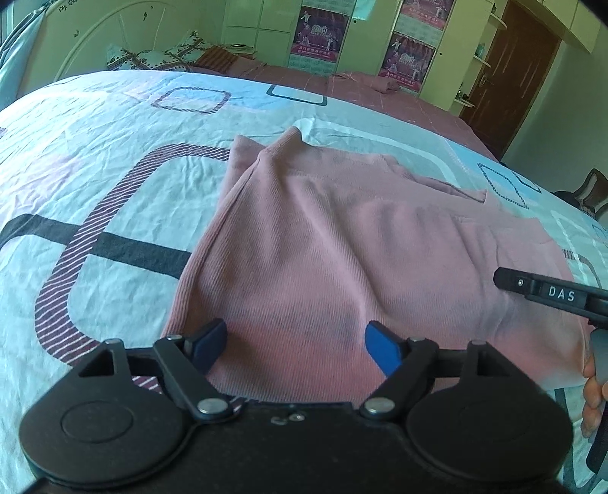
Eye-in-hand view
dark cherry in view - false
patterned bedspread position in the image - 95,152
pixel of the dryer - no dryer in view
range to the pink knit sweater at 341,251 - 211 millimetres
